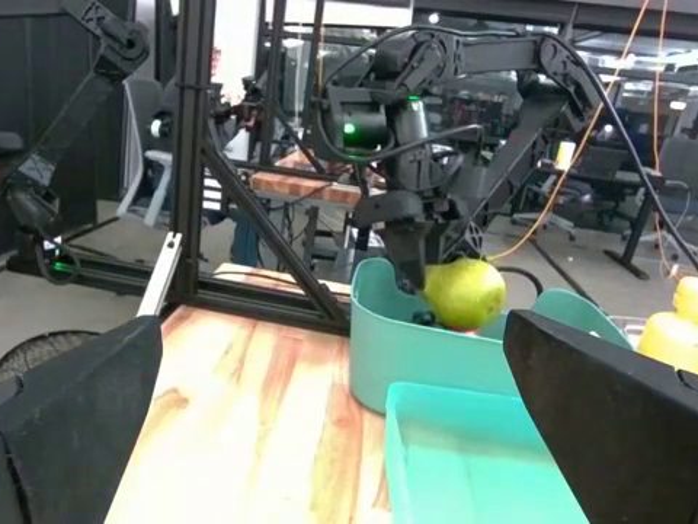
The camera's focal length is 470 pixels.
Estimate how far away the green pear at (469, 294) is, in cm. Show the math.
Actual size ≈ 8.3 cm
Endpoints: (423, 294), (505, 294)
Size in the image = 505 - 423 = 82 px
Depth = focal length * actual size / size in the image = 470 * 8.3 / 82 = 47.6 cm
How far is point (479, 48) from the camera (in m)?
0.516
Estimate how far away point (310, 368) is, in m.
0.569
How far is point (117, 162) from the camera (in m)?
3.715
